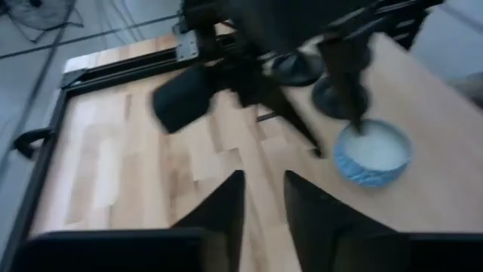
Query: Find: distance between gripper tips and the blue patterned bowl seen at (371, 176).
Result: 14.2 centimetres
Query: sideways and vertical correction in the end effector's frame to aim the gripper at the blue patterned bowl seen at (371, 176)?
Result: right by 10.0 centimetres and down by 4.7 centimetres
